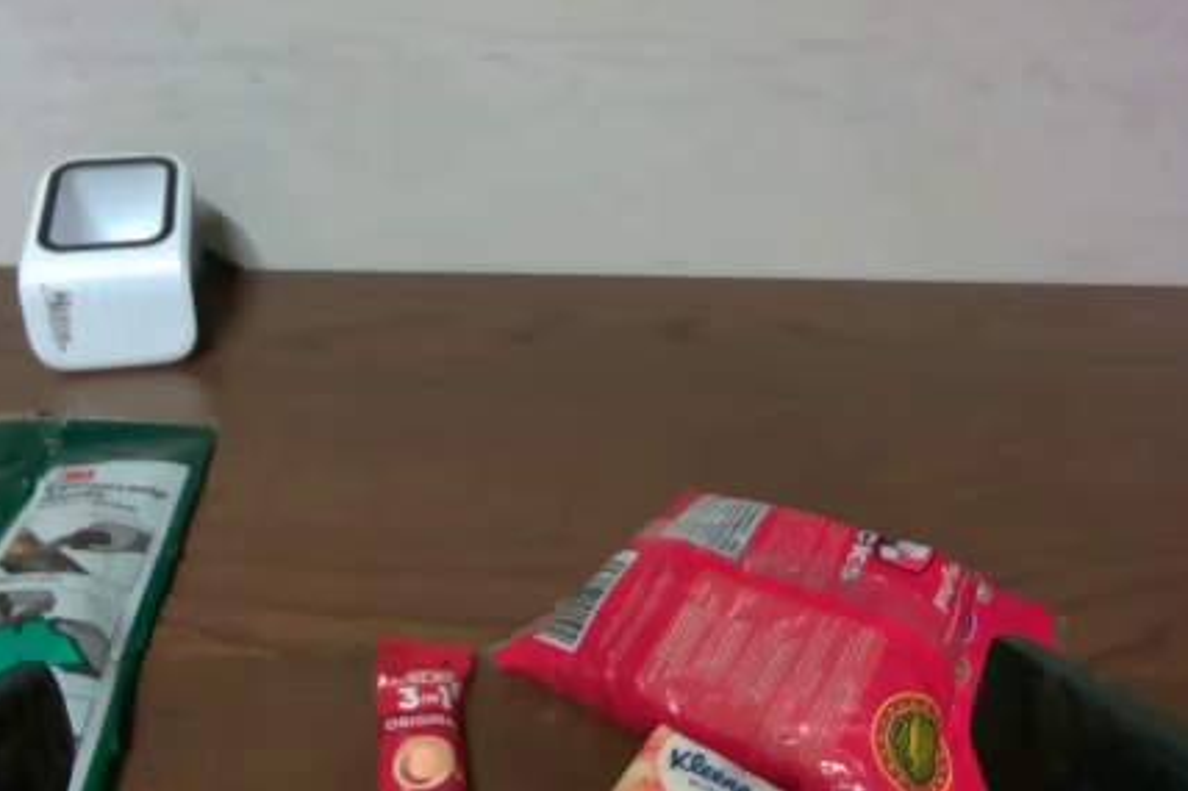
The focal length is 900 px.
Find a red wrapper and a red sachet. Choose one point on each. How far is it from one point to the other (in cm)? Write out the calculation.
Red wrapper: pixel (420, 673), depth ≈ 29.9 cm
Red sachet: pixel (778, 631), depth ≈ 27.5 cm
Difference in the image plane ≈ 11.3 cm
Depth difference = 29.9 - 27.5 = 2.4 cm
Total distance = sqrt(difference in the image plane^2 + depth difference^2) = sqrt(11.3^2 + 2.4^2) = 11.6 cm
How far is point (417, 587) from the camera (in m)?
0.353
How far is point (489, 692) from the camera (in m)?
0.308
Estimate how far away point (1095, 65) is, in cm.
53.0
